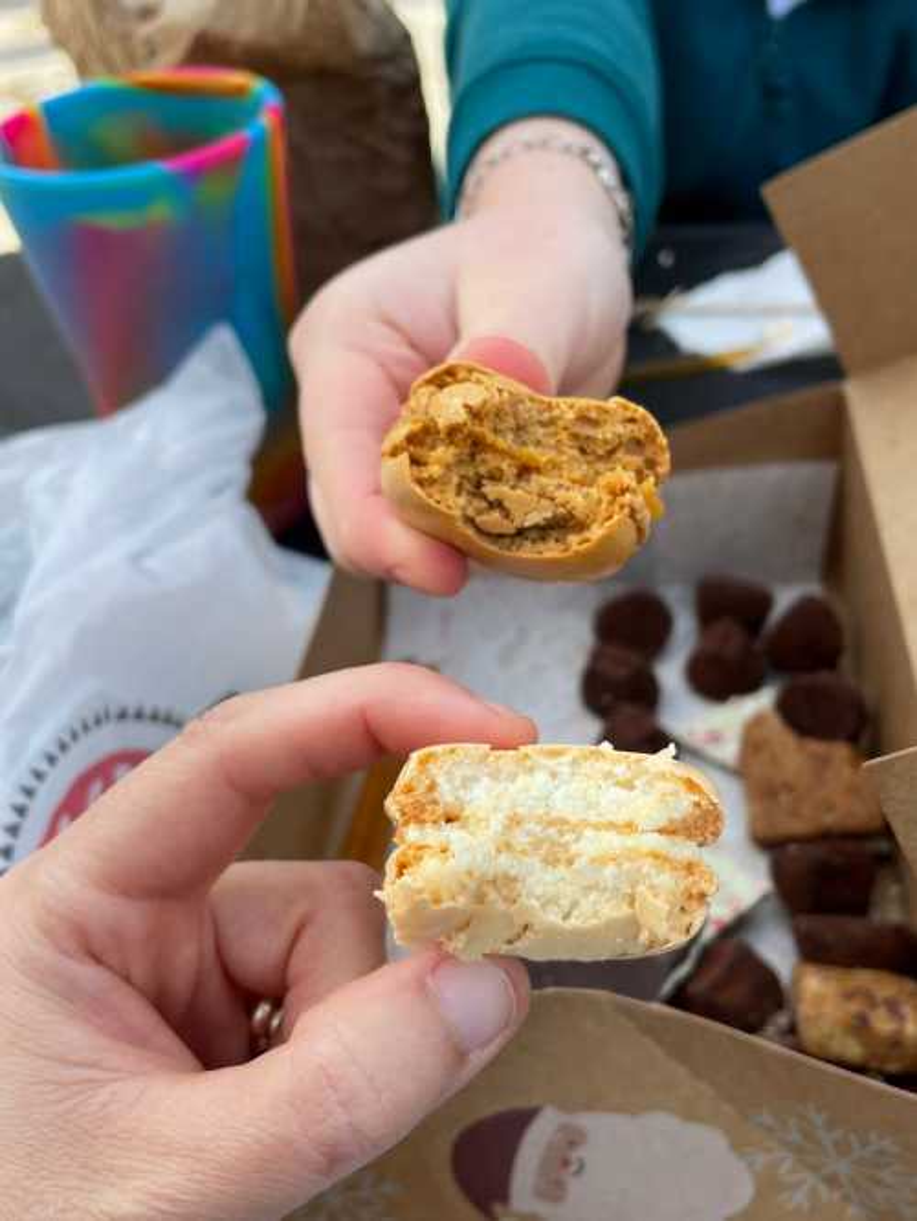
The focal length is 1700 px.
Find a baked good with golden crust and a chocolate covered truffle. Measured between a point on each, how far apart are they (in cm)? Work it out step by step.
Baked good with golden crust: pixel (547, 853), depth ~ 26.8 cm
Chocolate covered truffle: pixel (732, 987), depth ~ 37.4 cm
Gap in the image plane ~ 6.4 cm
Depth gap = 37.4 - 26.8 = 10.6 cm
Total distance = sqrt(gap in the image plane**2 + depth gap**2) = sqrt(6.4**2 + 10.6**2) = 12.4 cm
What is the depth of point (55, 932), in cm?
29.0
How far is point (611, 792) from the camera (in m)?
0.273
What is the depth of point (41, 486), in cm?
40.6
